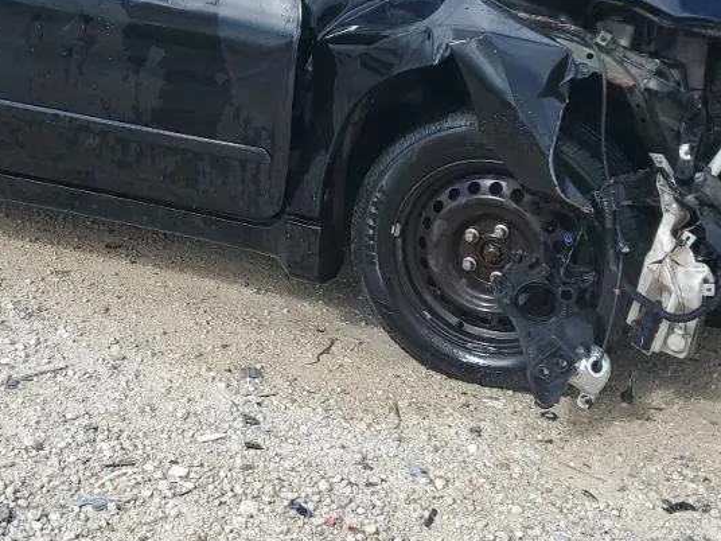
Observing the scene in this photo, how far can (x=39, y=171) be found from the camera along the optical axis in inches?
176

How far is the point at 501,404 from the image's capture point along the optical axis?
4.11 metres

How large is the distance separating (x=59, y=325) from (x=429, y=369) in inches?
45.1

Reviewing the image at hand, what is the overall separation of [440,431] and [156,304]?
1.14 meters

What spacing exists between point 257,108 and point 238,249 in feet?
2.74

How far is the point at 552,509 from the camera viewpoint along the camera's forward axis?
360 cm

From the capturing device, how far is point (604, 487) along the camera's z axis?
12.2 feet

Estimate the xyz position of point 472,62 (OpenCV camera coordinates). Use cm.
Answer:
(29, -54, 372)

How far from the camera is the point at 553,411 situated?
4079 millimetres

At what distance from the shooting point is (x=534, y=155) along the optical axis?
3693mm

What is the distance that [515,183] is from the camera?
395 cm

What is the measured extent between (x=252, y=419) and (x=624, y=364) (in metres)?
1.17

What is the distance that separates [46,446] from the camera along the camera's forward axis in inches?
146

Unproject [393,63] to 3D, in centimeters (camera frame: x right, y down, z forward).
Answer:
(9, -55, 387)

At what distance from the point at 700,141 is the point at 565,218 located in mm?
406

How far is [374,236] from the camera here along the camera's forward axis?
13.4 ft

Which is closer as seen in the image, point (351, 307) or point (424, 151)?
point (424, 151)

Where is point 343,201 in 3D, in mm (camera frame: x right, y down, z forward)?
(-49, -201, 4180)

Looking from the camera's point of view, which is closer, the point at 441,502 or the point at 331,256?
the point at 441,502

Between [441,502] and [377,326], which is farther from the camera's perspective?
[377,326]

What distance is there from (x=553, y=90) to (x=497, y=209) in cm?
43
